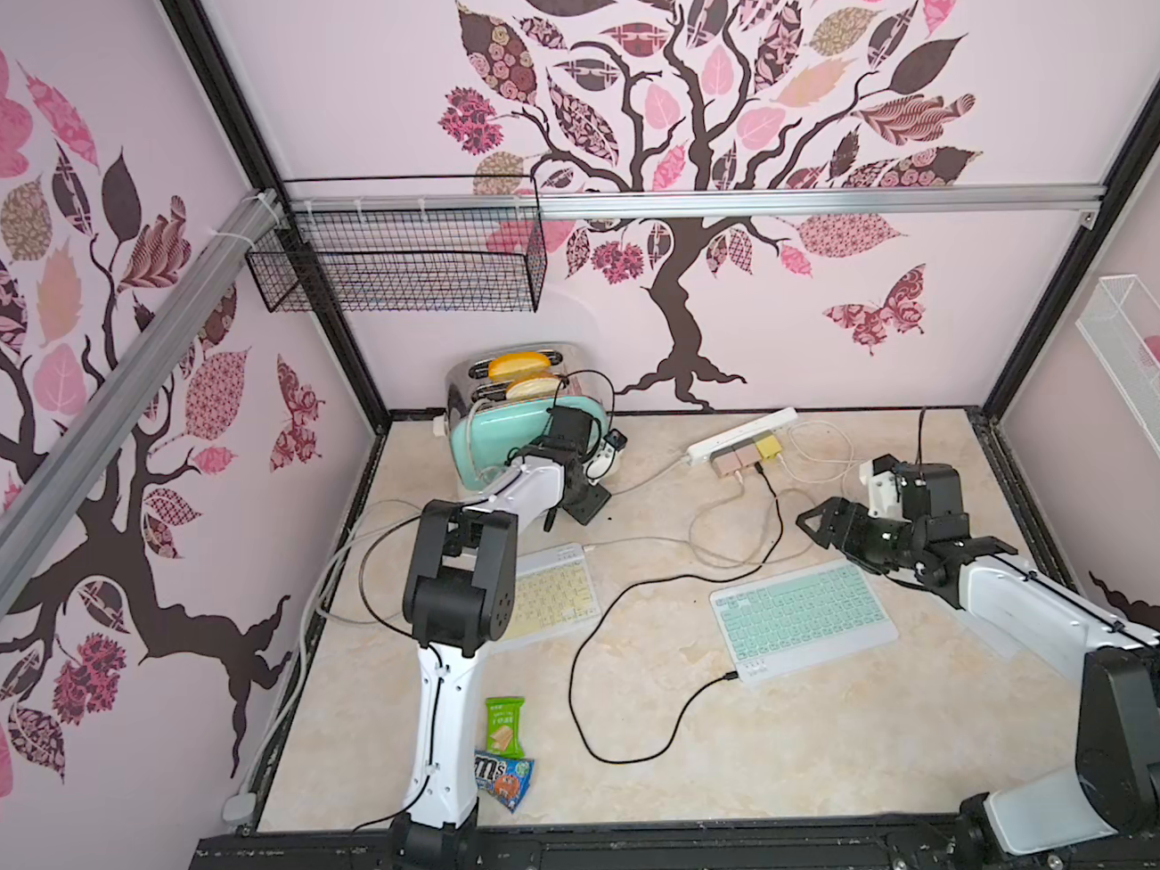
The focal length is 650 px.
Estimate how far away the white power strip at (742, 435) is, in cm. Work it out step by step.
Edge pixels: (688, 460), (797, 410)
True span ≈ 22.6 cm
Span in the image = √((797 - 688)² + (460 - 410)²) = 120 px
Distance from the camera = focal length × true span / span in the image = 650 × 22.6 / 120 = 122.4 cm
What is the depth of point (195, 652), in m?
0.794
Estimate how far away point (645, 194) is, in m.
0.950
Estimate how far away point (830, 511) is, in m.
0.814
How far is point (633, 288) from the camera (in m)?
1.082
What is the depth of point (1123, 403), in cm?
86.7
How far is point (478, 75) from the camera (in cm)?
82.6
